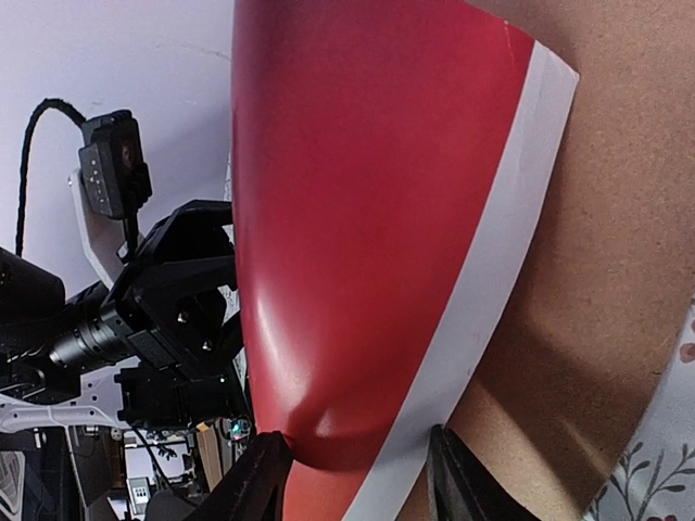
> What is the distance between the camera and the spot at pixel (469, 162), in cm? Roughly is fine. Just the number.
9
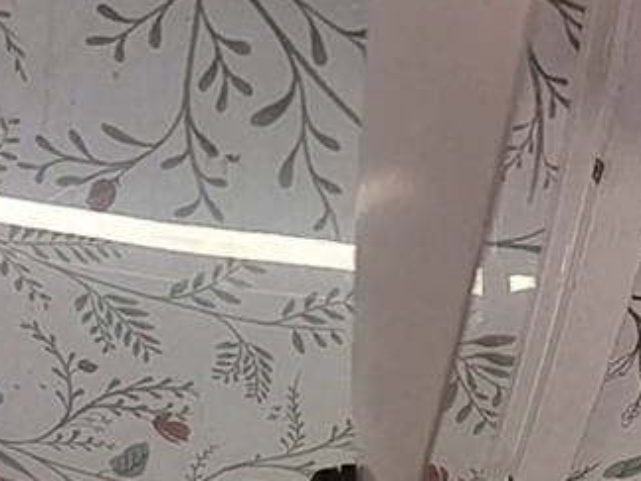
> What is the distance between the camera and the spot at pixel (493, 357), in cm? Roughly is fine. Just the number.
18
